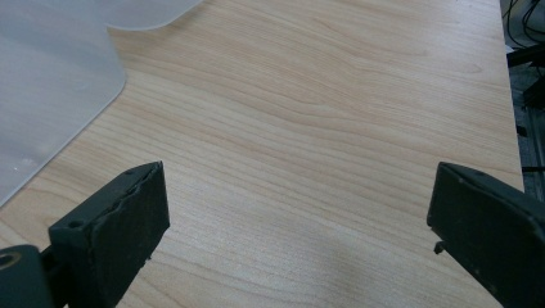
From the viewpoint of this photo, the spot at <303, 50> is 22.1 cm away.
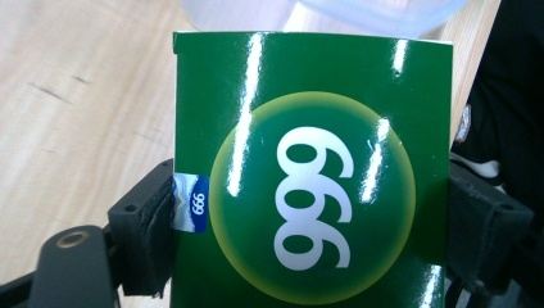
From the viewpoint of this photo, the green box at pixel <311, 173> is 6.6 cm away.
